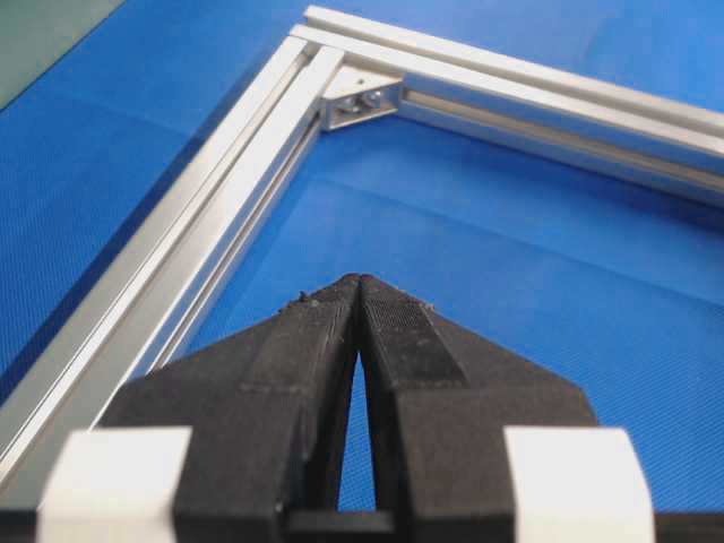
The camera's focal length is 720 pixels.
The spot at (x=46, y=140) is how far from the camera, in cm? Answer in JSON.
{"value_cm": 32.7}
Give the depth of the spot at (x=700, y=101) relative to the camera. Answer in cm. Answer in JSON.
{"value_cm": 37.6}
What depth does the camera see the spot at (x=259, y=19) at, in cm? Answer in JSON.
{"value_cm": 40.0}
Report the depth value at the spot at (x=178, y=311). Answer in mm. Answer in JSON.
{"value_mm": 241}
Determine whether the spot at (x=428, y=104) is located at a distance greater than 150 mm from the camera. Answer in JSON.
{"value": true}
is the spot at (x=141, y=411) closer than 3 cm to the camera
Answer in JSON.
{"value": false}
